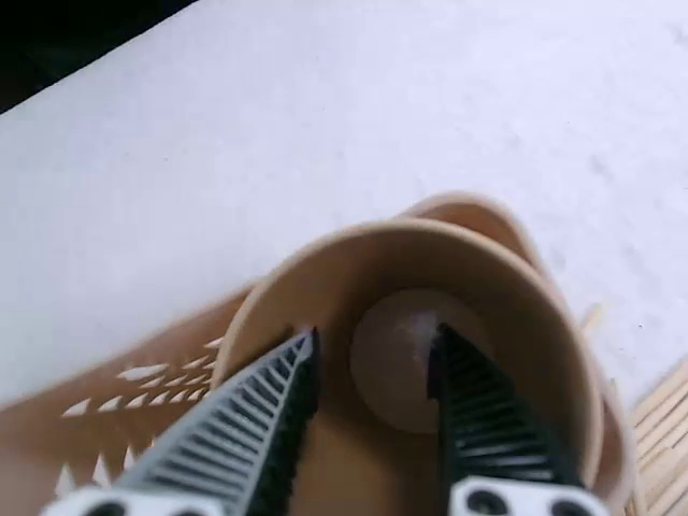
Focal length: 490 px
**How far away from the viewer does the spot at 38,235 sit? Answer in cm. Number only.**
25.0

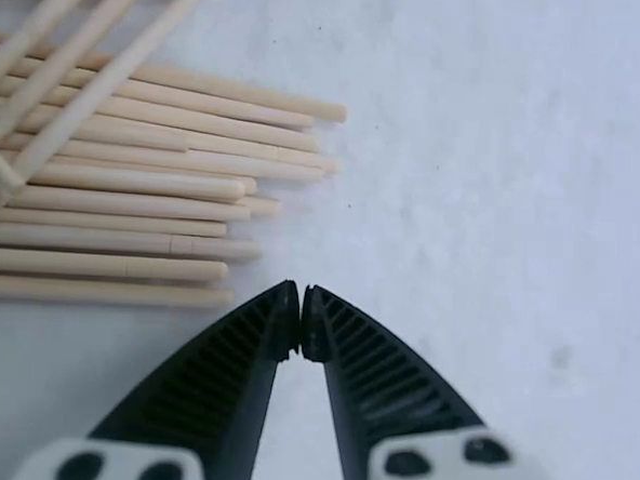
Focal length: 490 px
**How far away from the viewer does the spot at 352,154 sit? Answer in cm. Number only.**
16.4

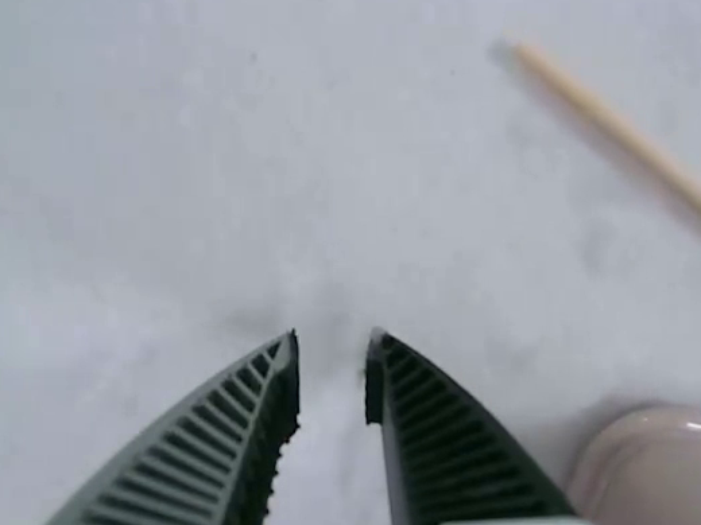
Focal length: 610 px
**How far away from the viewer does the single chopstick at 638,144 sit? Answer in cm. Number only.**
14.5

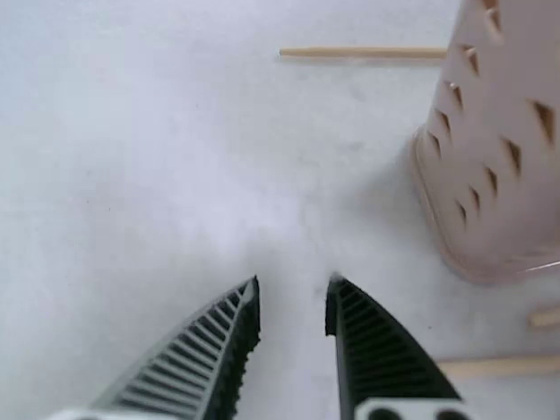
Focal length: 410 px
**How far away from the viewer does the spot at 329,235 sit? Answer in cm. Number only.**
18.2

